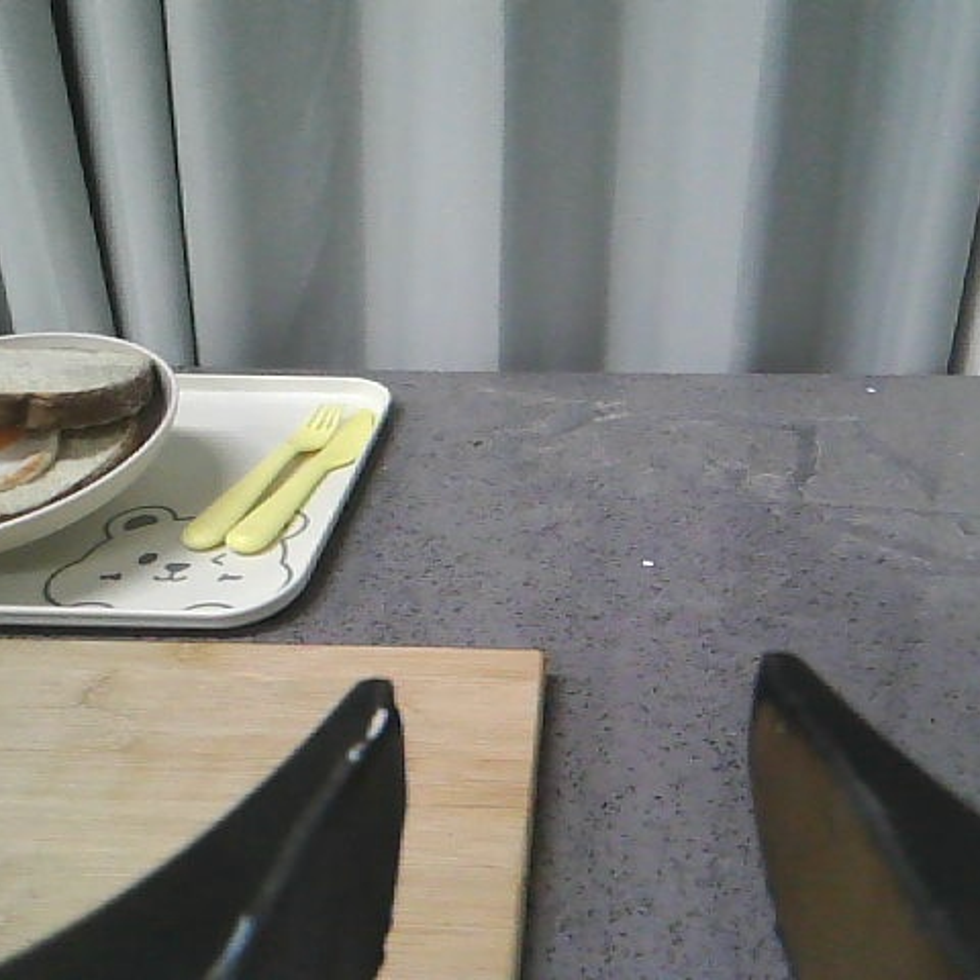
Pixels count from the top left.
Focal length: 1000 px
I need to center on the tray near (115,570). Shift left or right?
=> left
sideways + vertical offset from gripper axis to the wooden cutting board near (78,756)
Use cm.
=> 17.7 centimeters left, then 15.1 centimeters down
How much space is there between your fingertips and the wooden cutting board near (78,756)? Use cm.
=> 30.7 centimeters
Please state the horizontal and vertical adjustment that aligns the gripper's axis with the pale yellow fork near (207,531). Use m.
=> 0.186 meters left, then 0.138 meters down
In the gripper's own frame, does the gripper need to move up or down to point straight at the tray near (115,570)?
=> down
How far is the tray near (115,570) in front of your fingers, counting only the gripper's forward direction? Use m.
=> 0.339 meters
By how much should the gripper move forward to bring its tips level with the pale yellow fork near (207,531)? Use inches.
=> 14.4 inches
